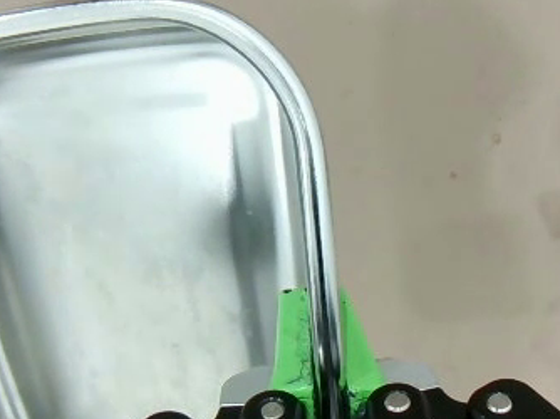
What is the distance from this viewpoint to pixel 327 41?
9.92 inches

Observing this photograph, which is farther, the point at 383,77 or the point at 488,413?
the point at 383,77

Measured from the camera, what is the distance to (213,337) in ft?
0.960

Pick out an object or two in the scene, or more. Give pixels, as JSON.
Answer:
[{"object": "tin", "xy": [57, 272]}]

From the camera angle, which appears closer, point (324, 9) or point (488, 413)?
point (488, 413)

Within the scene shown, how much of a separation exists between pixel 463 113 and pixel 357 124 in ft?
0.154

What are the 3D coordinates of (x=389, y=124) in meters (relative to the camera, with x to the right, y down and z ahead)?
(0.048, -0.037, 0.261)

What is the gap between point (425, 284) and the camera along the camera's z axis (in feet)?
0.930

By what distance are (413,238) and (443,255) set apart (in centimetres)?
1.7

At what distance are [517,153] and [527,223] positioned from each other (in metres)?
0.035

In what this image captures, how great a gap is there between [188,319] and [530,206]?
172 millimetres

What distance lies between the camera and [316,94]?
0.850 feet

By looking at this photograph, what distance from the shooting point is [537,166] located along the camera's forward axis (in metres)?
0.261

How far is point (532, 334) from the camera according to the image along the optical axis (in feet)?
0.943

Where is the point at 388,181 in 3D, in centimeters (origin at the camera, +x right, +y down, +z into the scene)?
(4.8, -1.2, 26.9)

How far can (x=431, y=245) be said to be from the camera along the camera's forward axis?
0.277 meters

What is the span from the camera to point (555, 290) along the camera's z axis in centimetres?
27.9
